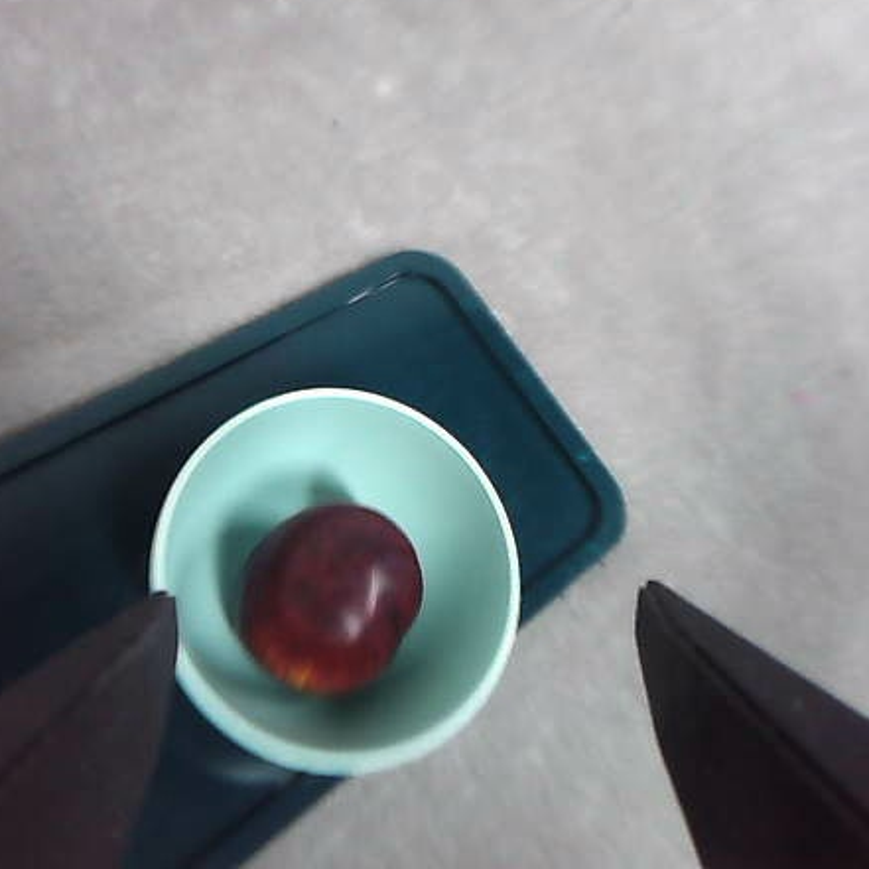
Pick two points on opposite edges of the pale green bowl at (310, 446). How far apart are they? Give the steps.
Physical span ≈ 12.4 cm
Edge pixels: (282, 395), (392, 765)
Span in pixels = √((392 - 282)² + (765 - 395)²) = 386 px
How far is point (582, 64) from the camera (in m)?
0.517
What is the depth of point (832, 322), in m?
0.500
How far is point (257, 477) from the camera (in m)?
0.333
